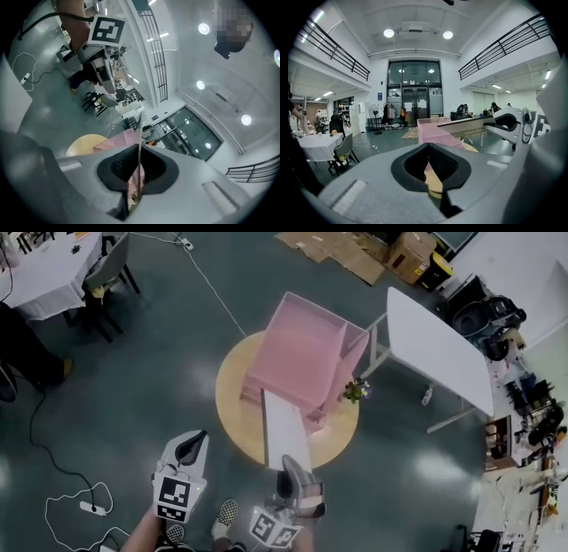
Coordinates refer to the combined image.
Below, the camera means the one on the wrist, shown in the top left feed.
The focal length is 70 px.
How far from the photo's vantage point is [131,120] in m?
4.52

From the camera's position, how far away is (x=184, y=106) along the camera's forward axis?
423.8cm

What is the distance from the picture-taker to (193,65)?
2.60m

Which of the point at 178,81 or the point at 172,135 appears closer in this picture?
the point at 172,135

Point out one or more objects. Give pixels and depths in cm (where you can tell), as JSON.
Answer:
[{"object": "organizer", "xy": [120, 140], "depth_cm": 32.7}, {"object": "notebook", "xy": [140, 127]}]

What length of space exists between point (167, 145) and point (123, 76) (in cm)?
662.0

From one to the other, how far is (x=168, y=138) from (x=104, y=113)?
11.540 feet

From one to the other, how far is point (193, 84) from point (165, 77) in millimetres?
1882

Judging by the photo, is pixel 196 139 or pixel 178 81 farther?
pixel 178 81

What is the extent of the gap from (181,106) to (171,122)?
1.36 m

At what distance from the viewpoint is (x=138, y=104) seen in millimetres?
5083

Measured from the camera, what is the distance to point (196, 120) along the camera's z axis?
3479 mm

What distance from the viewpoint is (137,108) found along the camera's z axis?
482.9 cm

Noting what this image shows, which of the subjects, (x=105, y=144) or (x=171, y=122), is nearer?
(x=105, y=144)

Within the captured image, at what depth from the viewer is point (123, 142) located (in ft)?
1.06

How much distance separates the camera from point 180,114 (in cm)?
415.9

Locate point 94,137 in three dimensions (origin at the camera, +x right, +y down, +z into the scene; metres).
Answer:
(-0.329, 0.178, 0.392)

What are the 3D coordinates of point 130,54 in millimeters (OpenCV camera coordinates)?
(-556, -3306, 3038)
